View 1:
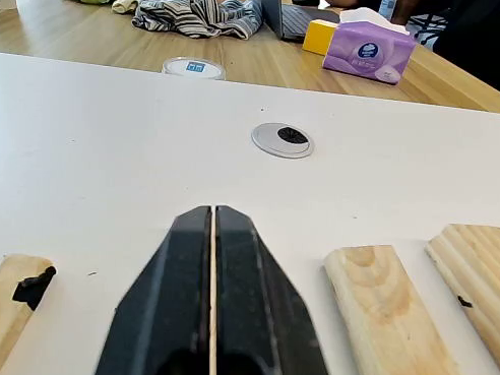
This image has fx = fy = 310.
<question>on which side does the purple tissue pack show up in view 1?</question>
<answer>Right</answer>
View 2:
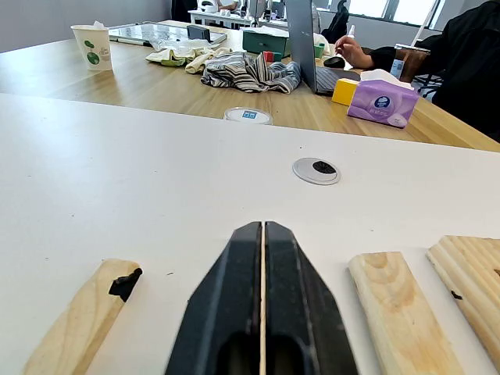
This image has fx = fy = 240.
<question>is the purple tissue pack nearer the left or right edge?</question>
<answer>Right</answer>
